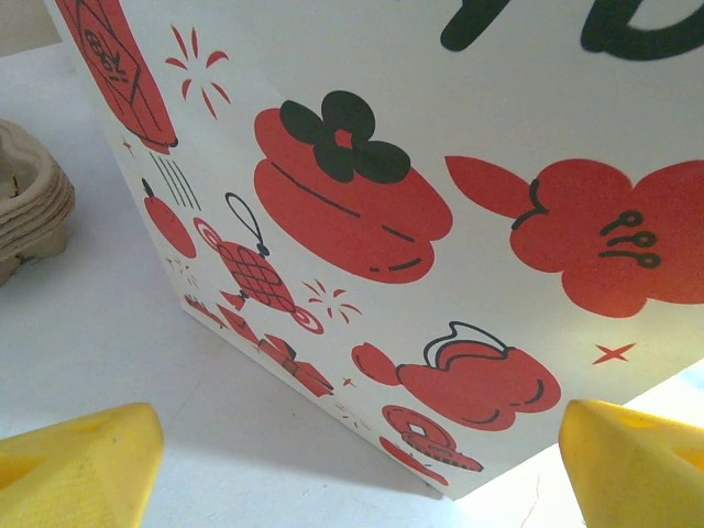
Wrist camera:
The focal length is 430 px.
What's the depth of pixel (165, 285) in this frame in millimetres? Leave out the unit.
304

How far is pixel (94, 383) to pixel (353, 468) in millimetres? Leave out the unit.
163

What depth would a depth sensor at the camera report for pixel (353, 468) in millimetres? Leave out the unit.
242

